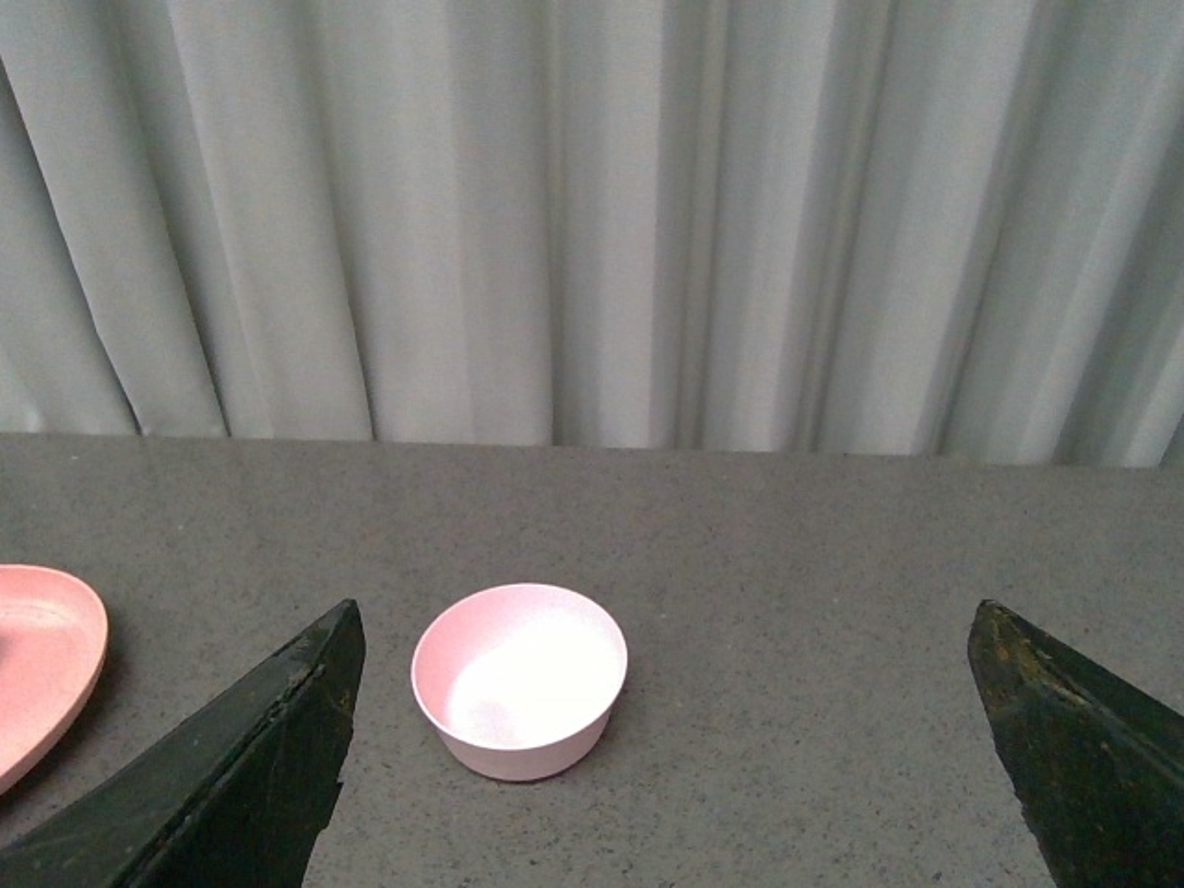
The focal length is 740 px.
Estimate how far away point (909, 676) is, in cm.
46.8
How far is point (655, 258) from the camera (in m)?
0.63
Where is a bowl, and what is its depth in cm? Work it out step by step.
Position in the image: (522, 678)
Edges: (440, 737), (609, 615)
Apparent span = sqrt((609 - 440)**2 + (737 - 615)**2) = 208 px
True span ~ 12.3 cm
Distance = focal length * true span / apparent span = 740 * 12.3 / 208 = 43.8 cm
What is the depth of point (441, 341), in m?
0.67
